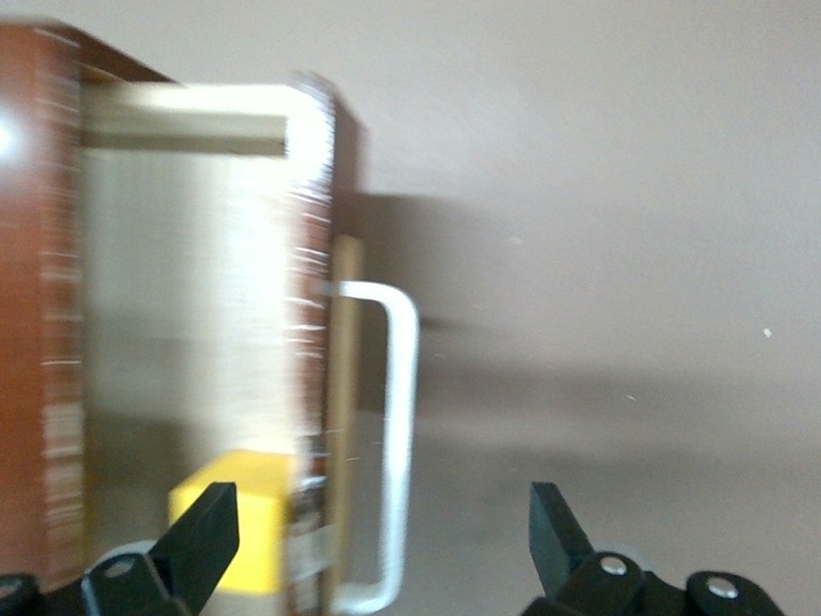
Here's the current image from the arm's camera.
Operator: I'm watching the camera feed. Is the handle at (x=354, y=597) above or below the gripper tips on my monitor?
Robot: Below
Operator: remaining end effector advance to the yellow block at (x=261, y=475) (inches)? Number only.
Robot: 3
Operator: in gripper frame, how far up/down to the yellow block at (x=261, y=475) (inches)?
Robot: 1 down
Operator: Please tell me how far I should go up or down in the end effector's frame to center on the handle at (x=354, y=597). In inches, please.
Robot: 4 down
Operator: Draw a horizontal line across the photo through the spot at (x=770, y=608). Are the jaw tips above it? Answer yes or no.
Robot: Yes
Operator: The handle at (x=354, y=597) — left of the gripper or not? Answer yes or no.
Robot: Yes
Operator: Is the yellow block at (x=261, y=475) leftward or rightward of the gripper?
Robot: left
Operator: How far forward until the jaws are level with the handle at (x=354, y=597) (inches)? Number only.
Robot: 4
